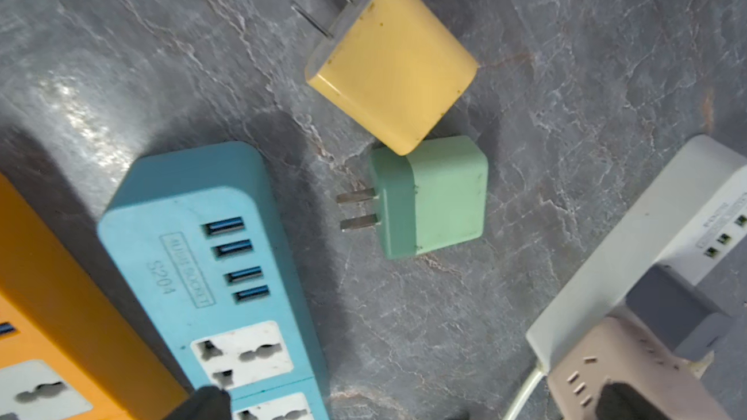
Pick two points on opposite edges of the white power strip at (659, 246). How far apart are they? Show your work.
Physical size ≈ 15.9 cm
Edge pixels: (541, 367), (746, 158)
Size in the image = √((746 - 541)² + (367 - 158)²) = 293 px
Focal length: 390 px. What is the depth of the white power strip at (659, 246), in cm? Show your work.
Depth = focal length × physical size / size in the image = 390 × 15.9 / 293 = 21.2 cm
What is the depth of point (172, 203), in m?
0.124
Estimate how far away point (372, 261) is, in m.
0.199
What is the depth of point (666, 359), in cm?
20.0
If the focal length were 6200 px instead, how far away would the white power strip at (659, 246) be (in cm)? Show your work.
Depth = focal length × physical size / size in the image = 6200 × 15.9 / 293 = 336.5 cm
